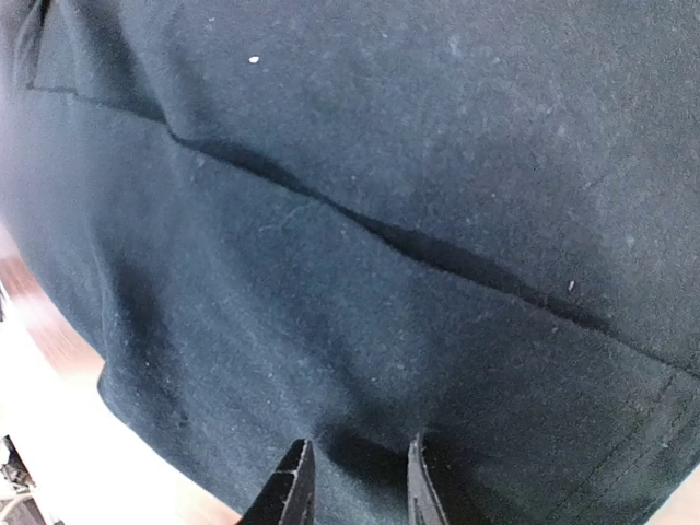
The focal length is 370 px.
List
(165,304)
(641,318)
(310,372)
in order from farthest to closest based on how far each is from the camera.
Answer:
(165,304)
(310,372)
(641,318)

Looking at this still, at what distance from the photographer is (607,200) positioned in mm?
63

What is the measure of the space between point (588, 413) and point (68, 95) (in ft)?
0.787

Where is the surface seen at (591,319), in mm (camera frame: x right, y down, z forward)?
(54, 14, 72)

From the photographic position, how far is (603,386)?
7.2 cm

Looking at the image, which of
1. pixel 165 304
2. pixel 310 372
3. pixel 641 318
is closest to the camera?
pixel 641 318

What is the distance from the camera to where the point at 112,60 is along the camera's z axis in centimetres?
11.9

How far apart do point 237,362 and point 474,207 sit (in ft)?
0.276

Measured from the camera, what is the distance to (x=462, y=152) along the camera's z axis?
77mm

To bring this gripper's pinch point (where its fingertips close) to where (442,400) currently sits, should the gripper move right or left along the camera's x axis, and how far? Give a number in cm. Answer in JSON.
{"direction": "right", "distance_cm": 2.0}

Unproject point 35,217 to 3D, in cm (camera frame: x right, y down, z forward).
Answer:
(-18.3, -2.5, 15.6)

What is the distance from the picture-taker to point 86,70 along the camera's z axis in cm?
12.4

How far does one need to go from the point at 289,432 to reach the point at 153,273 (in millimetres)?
75

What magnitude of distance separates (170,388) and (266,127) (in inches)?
4.21

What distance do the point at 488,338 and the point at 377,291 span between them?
1.14 inches

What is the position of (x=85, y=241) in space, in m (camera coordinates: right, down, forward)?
(-0.121, -0.009, 0.137)

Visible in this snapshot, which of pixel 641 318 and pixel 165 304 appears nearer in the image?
pixel 641 318

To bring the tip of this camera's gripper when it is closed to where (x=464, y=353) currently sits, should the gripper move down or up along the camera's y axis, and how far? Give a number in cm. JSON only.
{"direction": "up", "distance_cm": 3.2}

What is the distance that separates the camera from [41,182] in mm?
150

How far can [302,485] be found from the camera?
0.076 m

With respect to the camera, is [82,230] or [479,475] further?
[82,230]

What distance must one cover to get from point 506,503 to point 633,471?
36 millimetres

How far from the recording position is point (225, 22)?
9.4 cm

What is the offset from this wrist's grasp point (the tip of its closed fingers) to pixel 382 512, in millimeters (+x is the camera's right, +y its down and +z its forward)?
(6, 21, 2)

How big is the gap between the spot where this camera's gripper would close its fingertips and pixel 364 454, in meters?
0.002

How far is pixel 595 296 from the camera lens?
0.070m
